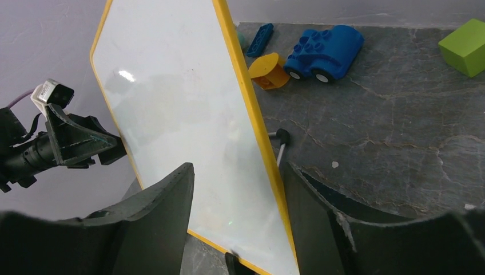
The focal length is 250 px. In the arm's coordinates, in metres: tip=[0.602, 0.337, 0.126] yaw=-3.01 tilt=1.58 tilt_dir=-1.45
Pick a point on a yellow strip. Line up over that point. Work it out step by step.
Yellow strip: at (239, 73)
Where the gripper would land: (259, 178)
Gap right in the picture ≈ 0.028 m (measured in the arm's xy plane; from this camera angle, the point appears left of the landing spot)
Gap up in the picture ≈ 0.037 m
Picture right, in the arm's axes = (cos(yaw), sin(yaw)) = (cos(-3.01), sin(-3.01)) = (-0.991, -0.131)
Picture up, in the arm's axes = (-sin(yaw), cos(yaw)) = (0.131, -0.991)
Move = gap right × picture right + gap up × picture up = 0.028 × (-0.991, -0.131) + 0.037 × (0.131, -0.991) = (-0.023, -0.040) m
New position = tip + move = (0.602, 0.337) + (-0.023, -0.040) = (0.579, 0.297) m
Distance to move = √((-0.023)² + (-0.040)²) = 0.046 m
Lined up to begin with (within 0.02 m)? 0.046 ≥ 0.02, so no
